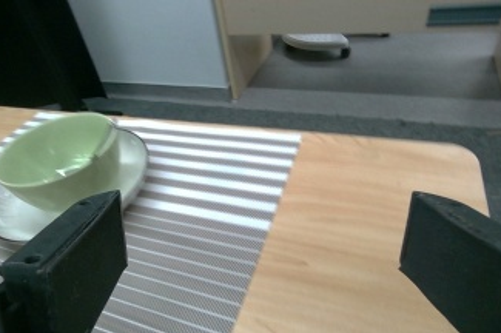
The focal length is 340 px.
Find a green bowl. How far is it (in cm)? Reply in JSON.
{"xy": [56, 165], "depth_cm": 38.5}
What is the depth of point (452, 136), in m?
1.223
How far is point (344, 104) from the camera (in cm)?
148.0
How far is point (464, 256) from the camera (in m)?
0.070
